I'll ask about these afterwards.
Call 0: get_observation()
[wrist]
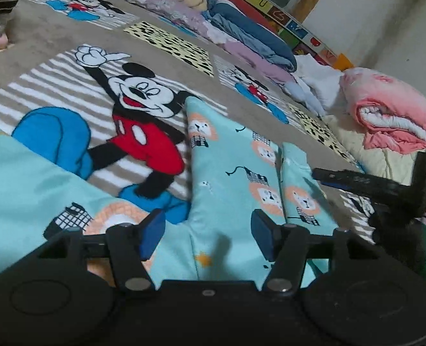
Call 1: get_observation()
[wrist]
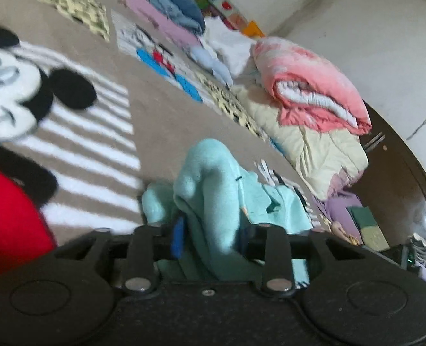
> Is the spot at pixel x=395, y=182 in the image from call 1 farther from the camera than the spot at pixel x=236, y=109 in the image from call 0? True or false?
True.
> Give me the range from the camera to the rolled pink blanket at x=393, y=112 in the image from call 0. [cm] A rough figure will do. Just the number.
79
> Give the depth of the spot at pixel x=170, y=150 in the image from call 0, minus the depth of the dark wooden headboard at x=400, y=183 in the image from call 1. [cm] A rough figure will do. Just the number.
-70
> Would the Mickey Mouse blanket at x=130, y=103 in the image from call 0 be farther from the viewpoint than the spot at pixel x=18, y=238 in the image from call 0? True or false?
True.
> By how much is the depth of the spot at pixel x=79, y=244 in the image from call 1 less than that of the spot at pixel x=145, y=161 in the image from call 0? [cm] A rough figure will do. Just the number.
14
